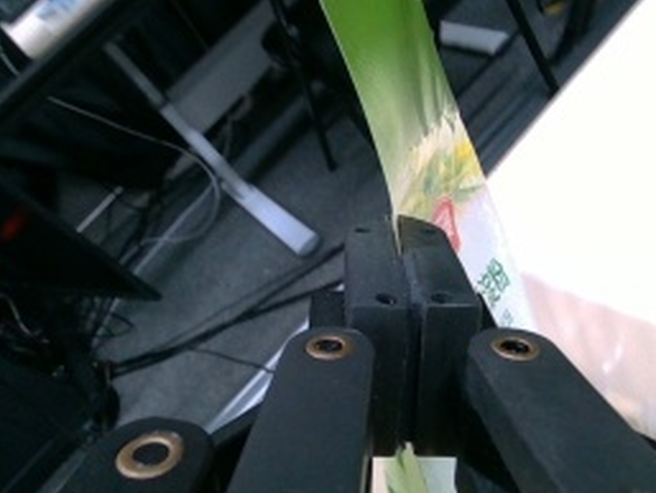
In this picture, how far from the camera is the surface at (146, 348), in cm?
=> Its depth is about 149.8 centimeters.
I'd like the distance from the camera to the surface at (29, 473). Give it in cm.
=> Depth: 127.8 centimeters.
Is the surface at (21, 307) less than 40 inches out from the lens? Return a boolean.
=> False
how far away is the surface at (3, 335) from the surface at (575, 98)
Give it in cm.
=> Somewhere around 155.4 centimeters.
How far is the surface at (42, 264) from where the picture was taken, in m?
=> About 1.595 meters from the camera.
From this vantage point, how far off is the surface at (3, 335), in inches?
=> The camera is 58.9 inches from the surface at (3, 335).
